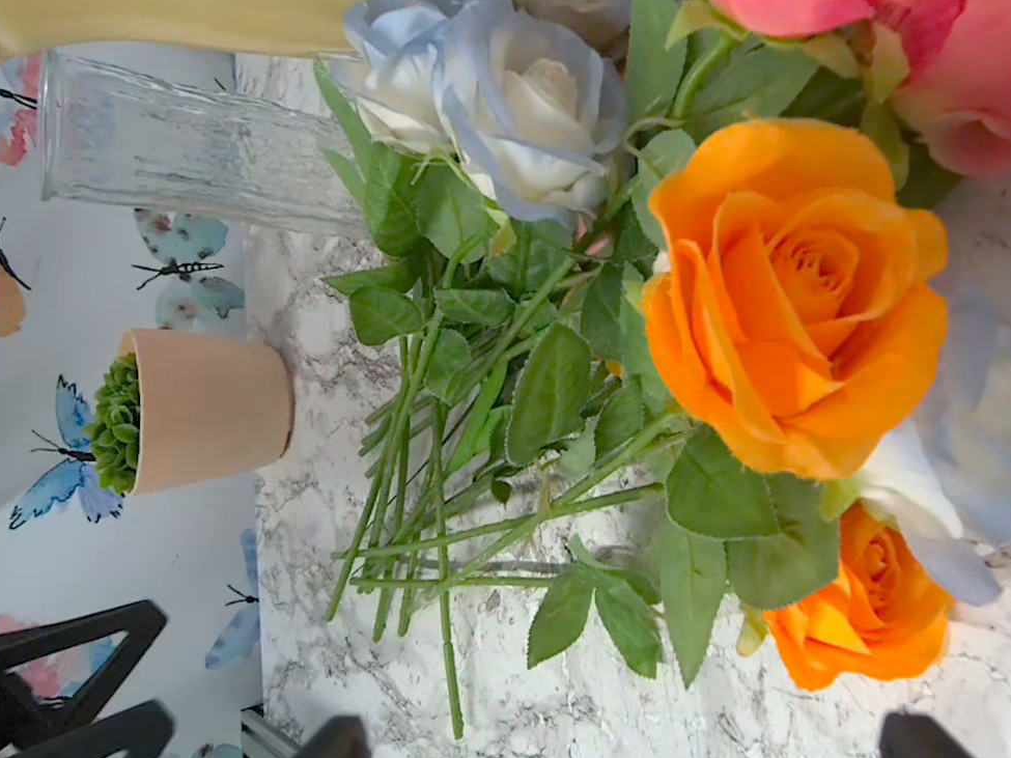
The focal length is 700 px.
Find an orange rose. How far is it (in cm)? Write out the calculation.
Location: (793, 312)
Edge pixels: (783, 470), (809, 121)
Apparent span = √((809 − 783)² + (470 − 121)²) = 350 px
Real span ≈ 7.7 cm
Depth = focal length × real span ÷ apparent span = 700 × 7.7 ÷ 350 = 15.4 cm
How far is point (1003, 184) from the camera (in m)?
0.210
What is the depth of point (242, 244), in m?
0.822
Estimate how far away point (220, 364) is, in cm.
60.7
